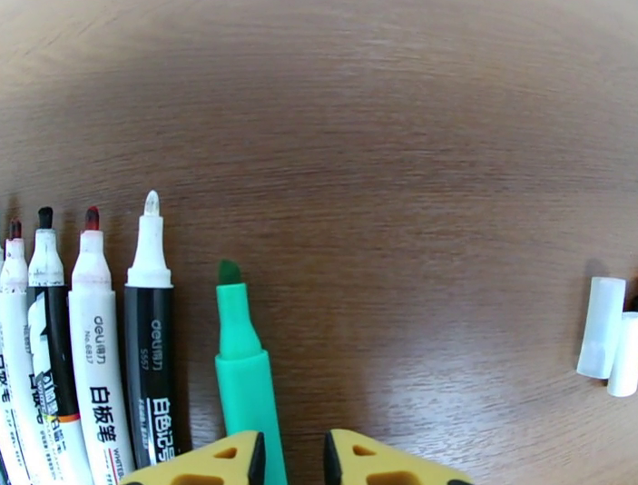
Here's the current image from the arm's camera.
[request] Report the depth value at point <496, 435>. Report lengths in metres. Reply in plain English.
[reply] Looking through the camera, point <496, 435> is about 0.109 m away.
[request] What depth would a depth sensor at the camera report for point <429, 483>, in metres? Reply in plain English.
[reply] The range from the camera to point <429, 483> is 0.061 m.
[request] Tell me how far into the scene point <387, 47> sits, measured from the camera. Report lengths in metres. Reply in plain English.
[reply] Point <387, 47> has a depth from the camera of 0.114 m.
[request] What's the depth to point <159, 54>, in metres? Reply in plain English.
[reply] Point <159, 54> is at a depth of 0.111 m.
